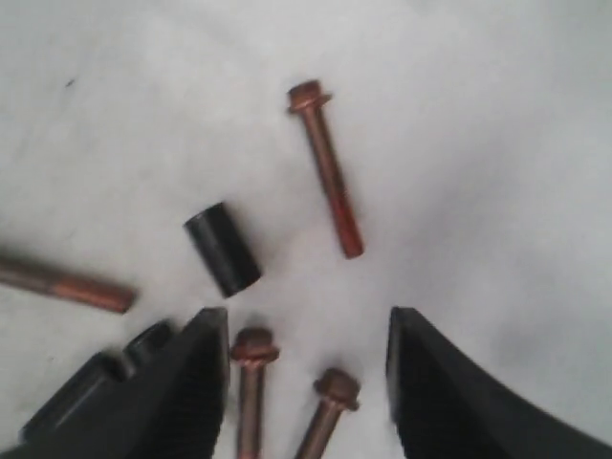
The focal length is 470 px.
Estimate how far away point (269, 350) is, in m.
0.190
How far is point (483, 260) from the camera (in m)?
0.224
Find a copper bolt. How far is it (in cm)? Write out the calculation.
Pixel: (307, 98)
Opposite edges: (305, 82), (340, 244)
Size in pixels = sqrt((340 - 305)^2 + (244 - 82)^2) = 166 px
Real size ≈ 7.3 cm
Depth = focal length * real size / size in pixels = 470 * 7.3 / 166 = 20.7 cm
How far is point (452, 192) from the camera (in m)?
0.223
